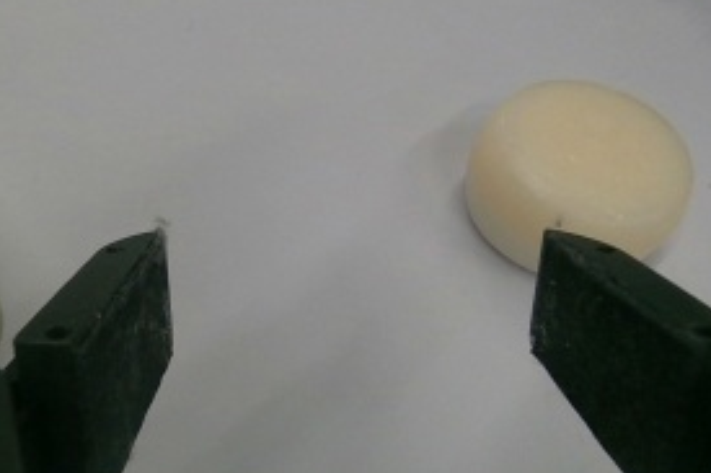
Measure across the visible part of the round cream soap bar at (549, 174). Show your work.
Real span ≈ 6.7 cm
Edge pixels: (467, 185), (688, 158)
Span in pixels = √((688 - 467)² + (185 - 158)²) = 223 px
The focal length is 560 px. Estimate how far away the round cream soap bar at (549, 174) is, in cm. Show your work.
Distance = focal length × real span / span in pixels = 560 × 6.7 / 223 = 16.8 cm
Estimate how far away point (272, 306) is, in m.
0.176
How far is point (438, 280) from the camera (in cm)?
18.4
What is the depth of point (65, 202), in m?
0.196
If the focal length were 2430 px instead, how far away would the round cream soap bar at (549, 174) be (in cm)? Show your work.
Distance = focal length × real span / span in pixels = 2430 × 6.7 / 223 = 73.0 cm
